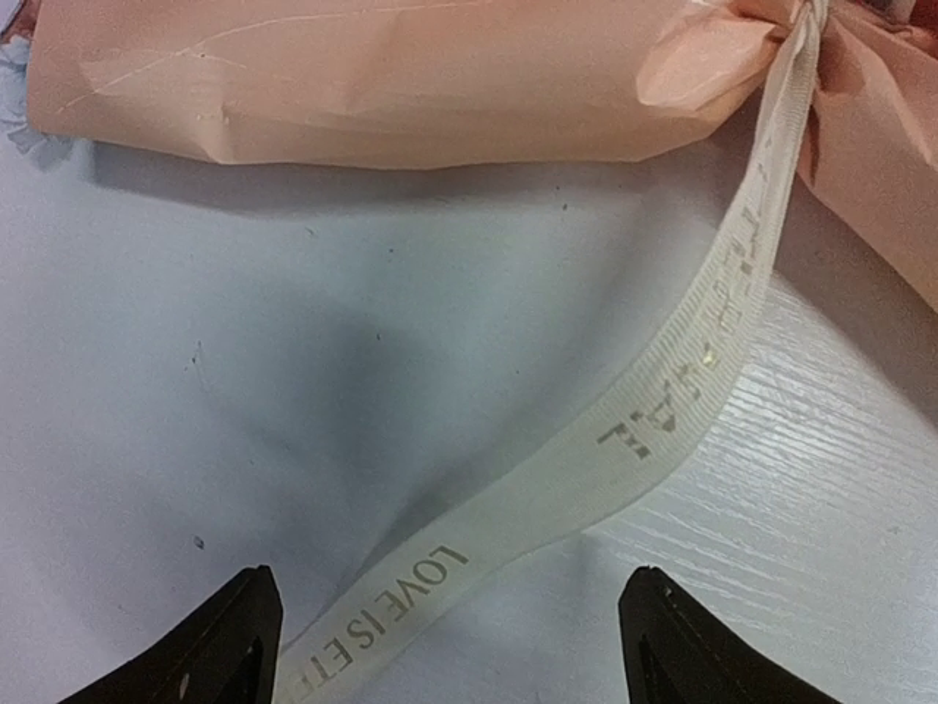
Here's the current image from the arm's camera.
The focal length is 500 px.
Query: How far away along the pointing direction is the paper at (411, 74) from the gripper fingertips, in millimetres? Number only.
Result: 41
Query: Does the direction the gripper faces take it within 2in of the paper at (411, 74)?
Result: No.
